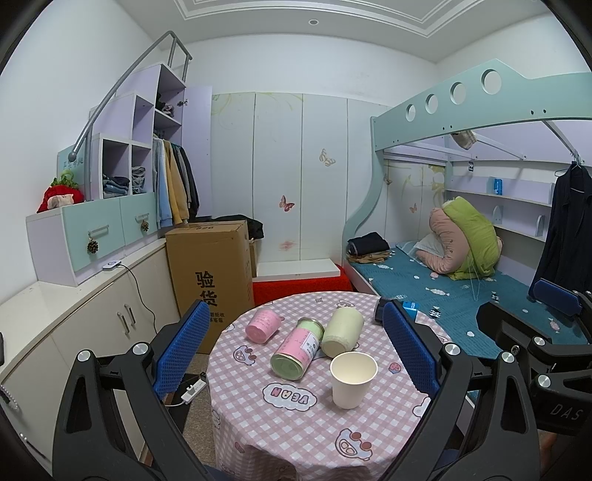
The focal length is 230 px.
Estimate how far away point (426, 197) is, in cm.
200.8
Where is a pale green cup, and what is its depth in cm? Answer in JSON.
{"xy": [342, 331], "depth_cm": 43.1}
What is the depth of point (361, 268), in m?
1.679
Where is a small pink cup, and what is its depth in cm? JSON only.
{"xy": [263, 326], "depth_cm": 48.7}
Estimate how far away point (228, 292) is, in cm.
124.1
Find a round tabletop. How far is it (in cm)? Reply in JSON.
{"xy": [289, 426], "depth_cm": 27.2}
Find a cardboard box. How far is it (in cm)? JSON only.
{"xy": [211, 274], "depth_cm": 120.0}
